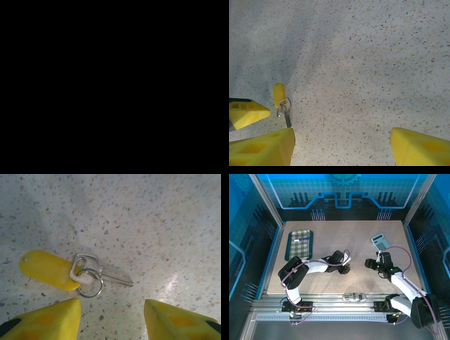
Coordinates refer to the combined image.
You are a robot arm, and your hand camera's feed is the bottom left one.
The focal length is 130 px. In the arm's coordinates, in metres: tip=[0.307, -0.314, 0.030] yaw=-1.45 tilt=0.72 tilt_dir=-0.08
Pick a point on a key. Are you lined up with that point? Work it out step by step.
Key: pixel (110, 277)
Spot straight below the gripper: (109, 303)
Error right in the image ≈ 0.002 m
Error up in the image ≈ 0.021 m
Image right, in the arm's axes = (cos(yaw), sin(yaw)) = (cos(-1.45), sin(-1.45)) = (0.121, -0.993)
Image up, in the arm's axes = (-sin(yaw), cos(yaw)) = (0.993, 0.121)
Move = error right · image right + error up · image up = 0.002 · (0.121, -0.993) + 0.021 · (0.993, 0.121) = (0.021, 0.001) m
Target = tip + move = (0.307, -0.314) + (0.021, 0.001) = (0.328, -0.313) m
Distance to move = √(0.021² + 0.001²) = 0.021 m
Lined up (within 0.02 m)? 0.021 ≥ 0.02, so no
